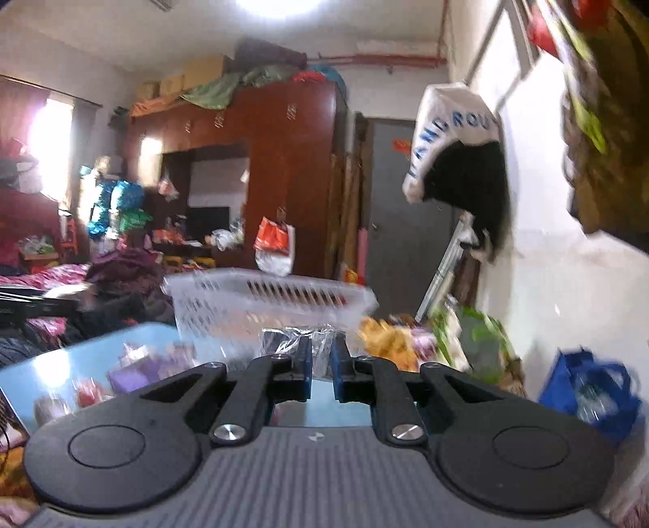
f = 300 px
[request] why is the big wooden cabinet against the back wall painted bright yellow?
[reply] it isn't yellow, the cabinet is a dark reddish brown.
[request] Where along the depth axis is the basket seen at x=260, y=302, counting from the camera?
[reply] 0.32 meters
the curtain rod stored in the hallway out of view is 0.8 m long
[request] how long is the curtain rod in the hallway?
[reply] it's 0.8 m long.
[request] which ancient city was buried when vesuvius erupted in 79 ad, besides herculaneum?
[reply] pompeii
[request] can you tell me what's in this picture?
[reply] a dark two-fingered gripper faces a blue table with a pale plastic basket and assorted packets, in a cluttered room with a big brown wooden cabinet and a grey door.
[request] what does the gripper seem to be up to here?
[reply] possibly handling packaged items on a table
